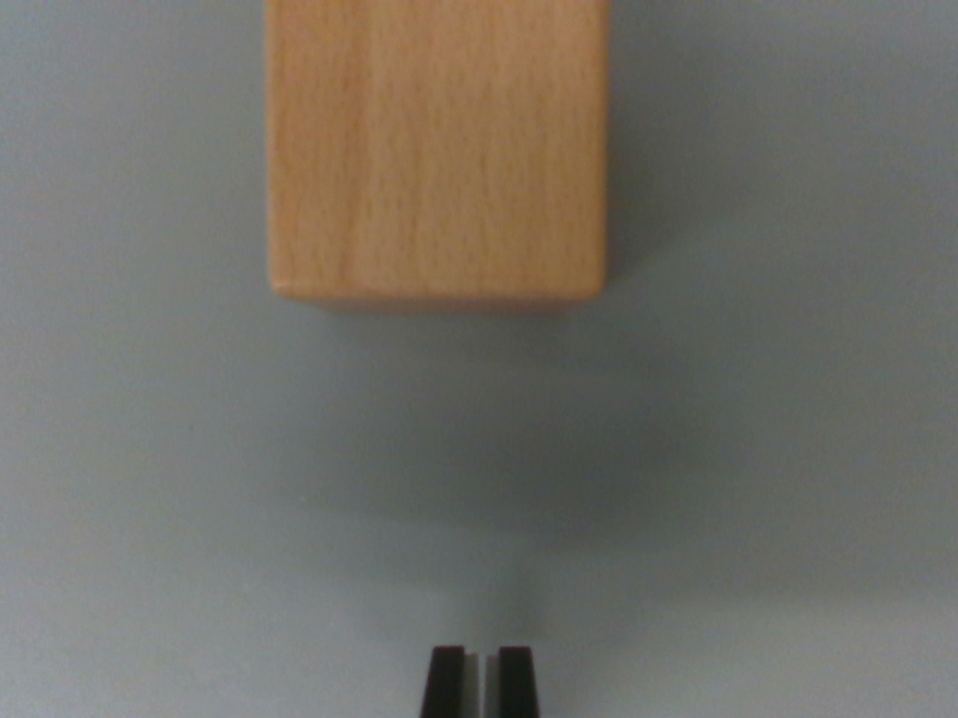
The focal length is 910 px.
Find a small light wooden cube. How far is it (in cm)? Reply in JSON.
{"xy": [437, 126], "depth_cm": 11.8}
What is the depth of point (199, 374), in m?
0.161
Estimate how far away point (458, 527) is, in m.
0.163
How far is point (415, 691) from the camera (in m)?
0.163
